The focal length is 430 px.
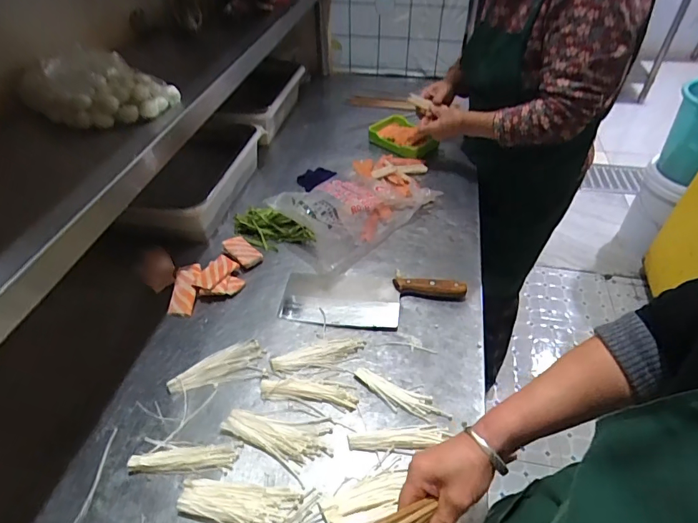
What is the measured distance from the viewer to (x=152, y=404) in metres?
0.638

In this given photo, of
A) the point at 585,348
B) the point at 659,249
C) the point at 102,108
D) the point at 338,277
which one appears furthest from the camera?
the point at 659,249

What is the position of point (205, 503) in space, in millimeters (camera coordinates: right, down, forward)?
(-175, 296, 529)

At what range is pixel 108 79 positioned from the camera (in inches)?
26.33

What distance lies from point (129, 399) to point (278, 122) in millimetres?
829

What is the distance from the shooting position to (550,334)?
5.423 feet

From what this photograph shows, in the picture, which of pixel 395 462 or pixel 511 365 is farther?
pixel 511 365

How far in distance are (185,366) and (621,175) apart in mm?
2340

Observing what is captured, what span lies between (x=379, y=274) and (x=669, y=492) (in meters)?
0.599

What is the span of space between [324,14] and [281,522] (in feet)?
4.956

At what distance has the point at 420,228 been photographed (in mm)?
920

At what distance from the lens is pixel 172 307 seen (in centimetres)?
76.1

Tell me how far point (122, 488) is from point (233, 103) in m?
0.868

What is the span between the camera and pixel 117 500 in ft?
1.787

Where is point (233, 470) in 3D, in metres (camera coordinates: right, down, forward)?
(-0.152, 0.274, 0.568)

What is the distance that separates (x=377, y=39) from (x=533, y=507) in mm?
1390

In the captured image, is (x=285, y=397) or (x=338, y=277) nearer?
(x=285, y=397)

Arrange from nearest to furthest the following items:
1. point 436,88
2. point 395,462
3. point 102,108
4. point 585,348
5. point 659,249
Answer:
1. point 585,348
2. point 395,462
3. point 102,108
4. point 436,88
5. point 659,249

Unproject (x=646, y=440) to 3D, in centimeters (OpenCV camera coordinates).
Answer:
(18.7, 11.2, 27.2)

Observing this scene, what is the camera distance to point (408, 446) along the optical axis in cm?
58.2

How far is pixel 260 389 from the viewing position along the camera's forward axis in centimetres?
65.4

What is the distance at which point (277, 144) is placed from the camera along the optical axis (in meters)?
1.154
